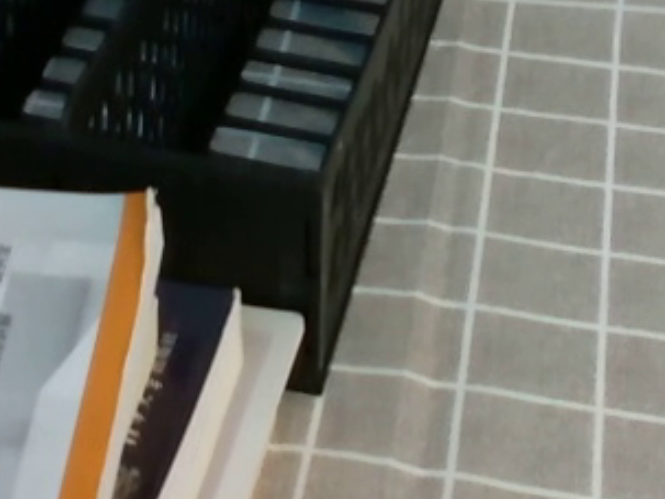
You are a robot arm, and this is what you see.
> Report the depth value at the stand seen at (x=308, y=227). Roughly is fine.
Roughly 39 cm.
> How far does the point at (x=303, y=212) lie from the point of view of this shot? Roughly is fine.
It's roughly 39 cm from the lens.
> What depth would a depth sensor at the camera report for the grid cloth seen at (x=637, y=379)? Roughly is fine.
The depth is 47 cm.
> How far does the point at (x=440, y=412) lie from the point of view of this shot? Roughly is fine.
Depth: 45 cm.
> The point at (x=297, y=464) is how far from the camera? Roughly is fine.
Approximately 43 cm.
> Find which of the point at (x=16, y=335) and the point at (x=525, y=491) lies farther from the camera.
The point at (x=525, y=491), I'd say.
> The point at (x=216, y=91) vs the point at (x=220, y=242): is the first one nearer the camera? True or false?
false
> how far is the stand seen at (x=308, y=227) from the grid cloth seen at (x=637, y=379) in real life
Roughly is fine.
That's roughly 15 cm.
